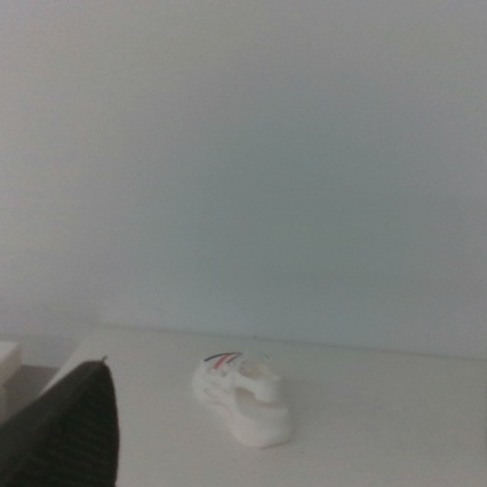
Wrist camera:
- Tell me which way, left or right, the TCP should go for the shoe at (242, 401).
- left
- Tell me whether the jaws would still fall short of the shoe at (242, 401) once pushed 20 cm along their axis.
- yes
